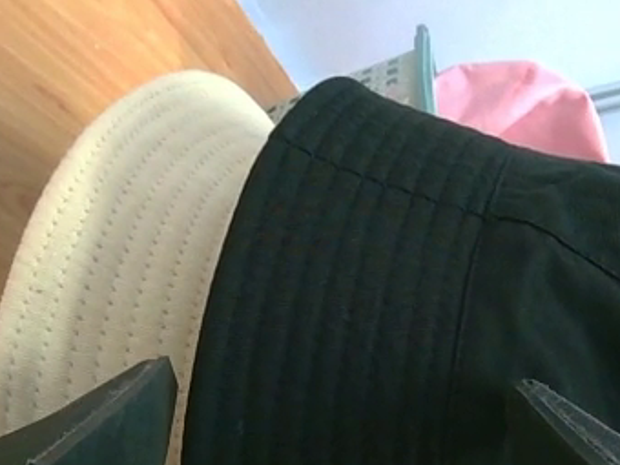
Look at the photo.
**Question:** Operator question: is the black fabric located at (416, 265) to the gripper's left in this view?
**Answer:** no

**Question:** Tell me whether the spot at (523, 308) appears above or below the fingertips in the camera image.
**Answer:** above

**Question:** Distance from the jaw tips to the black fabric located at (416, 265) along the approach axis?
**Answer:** 2.3 centimetres

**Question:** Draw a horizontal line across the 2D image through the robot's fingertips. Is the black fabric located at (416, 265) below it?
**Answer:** no

